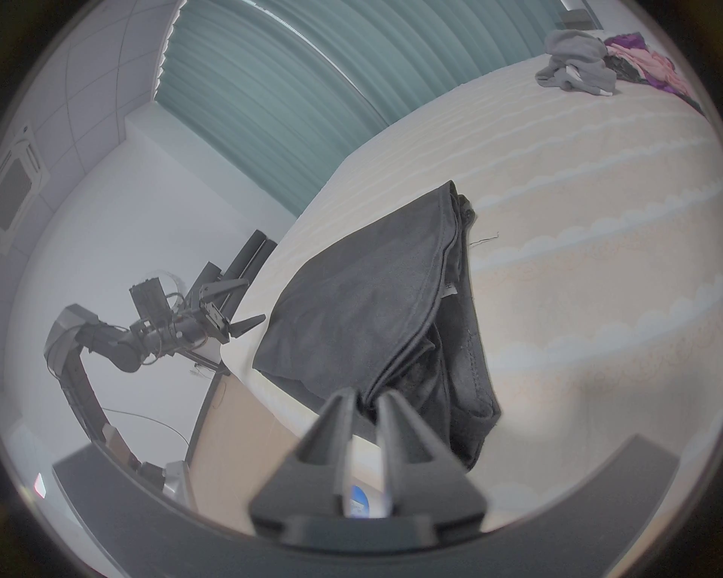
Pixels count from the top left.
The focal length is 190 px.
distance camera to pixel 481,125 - 251 millimetres
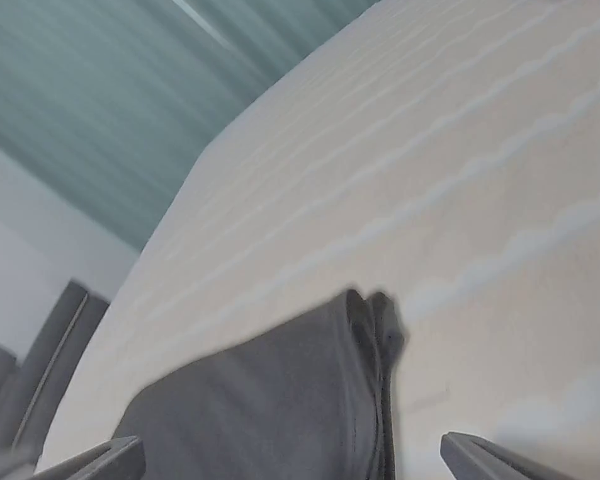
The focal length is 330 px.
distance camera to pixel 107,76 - 1499 millimetres
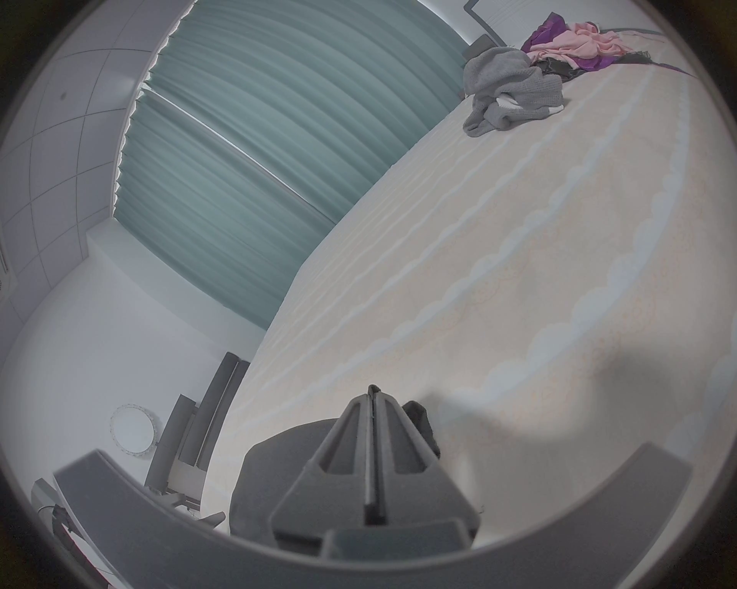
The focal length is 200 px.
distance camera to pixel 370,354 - 177 millimetres
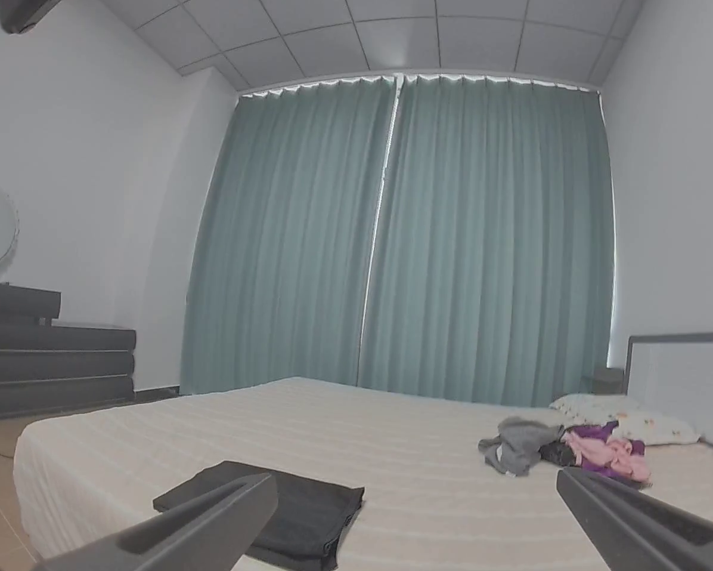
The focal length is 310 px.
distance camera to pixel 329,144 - 2443 millimetres
